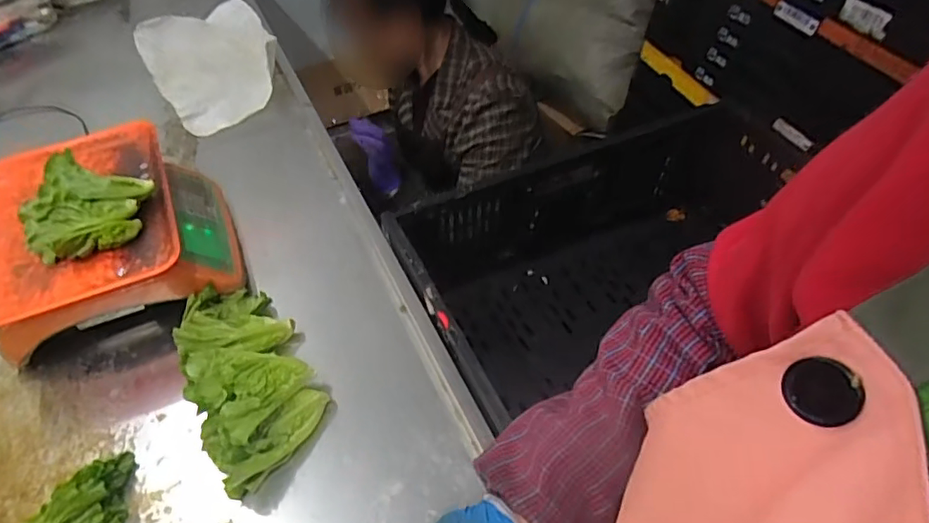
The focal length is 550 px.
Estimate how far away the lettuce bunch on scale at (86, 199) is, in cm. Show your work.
Edge pixels: (26, 200), (133, 240)
Real size ≈ 13.0 cm
Size in the image = √((133 - 26)² + (240 - 200)²) = 114 px
Distance from the camera = focal length · real size / size in the image = 550 · 13.0 / 114 = 62.7 cm
